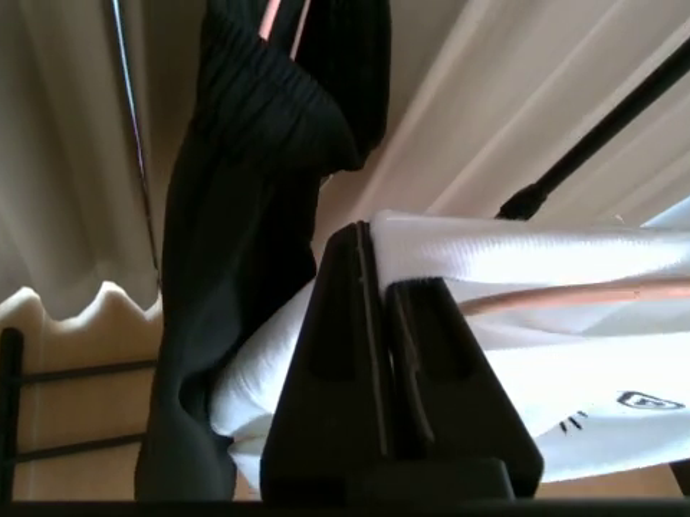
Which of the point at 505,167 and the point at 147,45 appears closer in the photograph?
the point at 147,45

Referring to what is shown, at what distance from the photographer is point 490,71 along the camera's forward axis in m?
0.664

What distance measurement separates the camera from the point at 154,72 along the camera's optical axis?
22.17 inches

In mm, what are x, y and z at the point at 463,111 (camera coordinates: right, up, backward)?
(185, 230, -728)

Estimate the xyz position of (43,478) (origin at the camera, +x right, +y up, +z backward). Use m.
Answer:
(-0.633, -0.464, -0.957)

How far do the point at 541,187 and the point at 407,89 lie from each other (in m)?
0.277

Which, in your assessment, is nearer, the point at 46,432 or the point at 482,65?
the point at 482,65

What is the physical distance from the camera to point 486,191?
36.56 inches

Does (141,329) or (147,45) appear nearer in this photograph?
(147,45)

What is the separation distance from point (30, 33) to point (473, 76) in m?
0.555

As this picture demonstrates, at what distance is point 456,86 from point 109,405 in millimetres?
1000

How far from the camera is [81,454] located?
1.000 metres

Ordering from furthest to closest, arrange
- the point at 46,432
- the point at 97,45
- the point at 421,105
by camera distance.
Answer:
the point at 46,432, the point at 421,105, the point at 97,45

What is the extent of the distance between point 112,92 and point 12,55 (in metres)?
0.107

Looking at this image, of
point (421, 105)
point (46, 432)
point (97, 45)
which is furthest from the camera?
point (46, 432)

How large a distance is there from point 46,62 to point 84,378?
79.5 centimetres

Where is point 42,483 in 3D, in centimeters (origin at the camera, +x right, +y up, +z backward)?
(-63.4, -47.2, -95.4)

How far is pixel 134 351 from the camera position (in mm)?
1140

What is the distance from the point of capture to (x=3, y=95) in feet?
1.807

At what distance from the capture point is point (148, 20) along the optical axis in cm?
50.4

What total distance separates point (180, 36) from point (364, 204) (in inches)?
18.90

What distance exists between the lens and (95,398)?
1063mm

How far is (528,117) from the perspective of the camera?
0.756m
